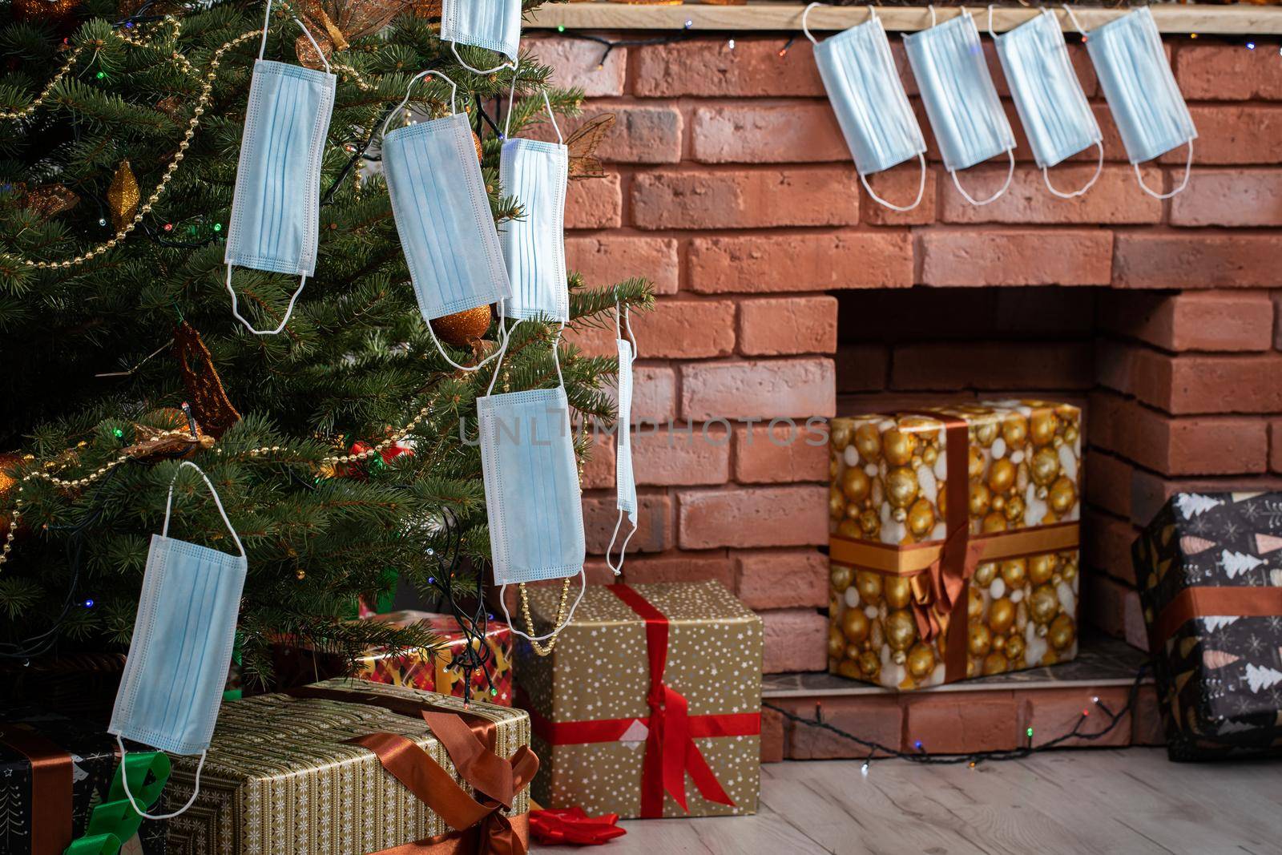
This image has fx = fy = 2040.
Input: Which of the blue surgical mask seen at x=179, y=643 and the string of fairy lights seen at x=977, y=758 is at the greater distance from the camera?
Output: the string of fairy lights
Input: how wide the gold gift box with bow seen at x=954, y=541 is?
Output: 0.32 metres
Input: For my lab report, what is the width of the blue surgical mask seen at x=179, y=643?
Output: 0.08 metres
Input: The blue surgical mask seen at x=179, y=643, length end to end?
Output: 0.27 metres
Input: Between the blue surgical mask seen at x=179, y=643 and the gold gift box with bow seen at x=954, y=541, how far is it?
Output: 1.10 metres
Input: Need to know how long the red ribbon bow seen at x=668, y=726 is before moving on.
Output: 0.26 metres
